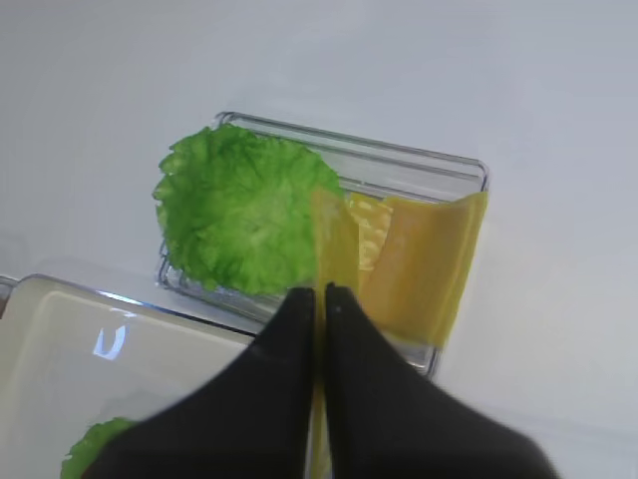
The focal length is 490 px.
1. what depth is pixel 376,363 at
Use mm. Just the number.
81
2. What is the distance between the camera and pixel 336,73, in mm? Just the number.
418
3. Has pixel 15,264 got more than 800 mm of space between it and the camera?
Nope
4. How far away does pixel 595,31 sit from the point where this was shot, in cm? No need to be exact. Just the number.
36
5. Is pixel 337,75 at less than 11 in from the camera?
Nope
